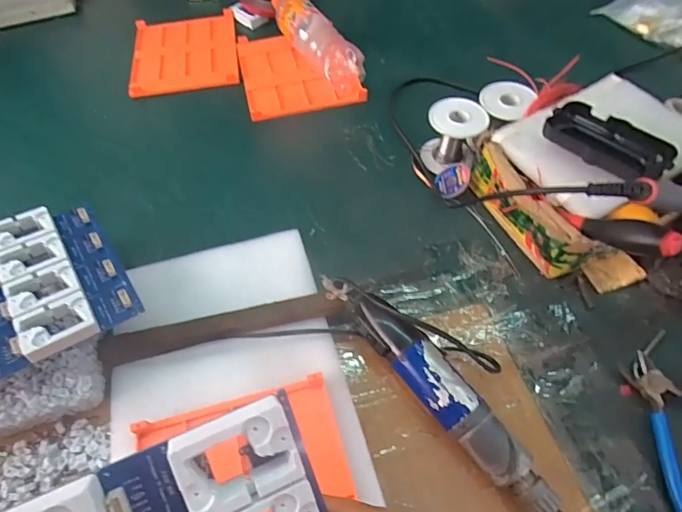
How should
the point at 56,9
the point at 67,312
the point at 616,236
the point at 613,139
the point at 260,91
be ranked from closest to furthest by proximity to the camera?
the point at 67,312 < the point at 616,236 < the point at 613,139 < the point at 260,91 < the point at 56,9

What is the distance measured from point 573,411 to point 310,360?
232 millimetres

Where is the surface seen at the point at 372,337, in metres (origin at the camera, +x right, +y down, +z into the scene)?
(0.027, 0.073, 0.394)

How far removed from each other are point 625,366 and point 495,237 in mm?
168

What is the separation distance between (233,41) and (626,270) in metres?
0.63

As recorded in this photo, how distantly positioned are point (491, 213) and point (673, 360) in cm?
21.3

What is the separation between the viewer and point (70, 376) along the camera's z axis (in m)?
0.36

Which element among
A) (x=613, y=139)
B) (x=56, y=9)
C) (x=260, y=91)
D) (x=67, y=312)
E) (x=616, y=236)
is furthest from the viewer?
(x=56, y=9)

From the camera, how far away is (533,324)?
0.44 meters

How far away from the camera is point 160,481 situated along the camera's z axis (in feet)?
0.67

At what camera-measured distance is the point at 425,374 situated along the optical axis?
372 mm

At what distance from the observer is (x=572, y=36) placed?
698mm

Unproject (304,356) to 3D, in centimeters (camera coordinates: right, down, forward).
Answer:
(-3.6, 9.4, 40.4)

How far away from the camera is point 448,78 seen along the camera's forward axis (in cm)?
64.0

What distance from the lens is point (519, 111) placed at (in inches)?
20.38

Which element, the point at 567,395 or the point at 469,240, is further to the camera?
the point at 469,240

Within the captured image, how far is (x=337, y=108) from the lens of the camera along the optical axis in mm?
616

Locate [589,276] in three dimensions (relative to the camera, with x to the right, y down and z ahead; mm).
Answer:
(252, 21, 472)

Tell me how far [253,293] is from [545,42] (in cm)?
59.1

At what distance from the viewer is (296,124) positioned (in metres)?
0.60

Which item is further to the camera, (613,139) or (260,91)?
(260,91)

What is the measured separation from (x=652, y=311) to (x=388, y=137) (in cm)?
34.4

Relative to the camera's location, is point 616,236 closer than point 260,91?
Yes
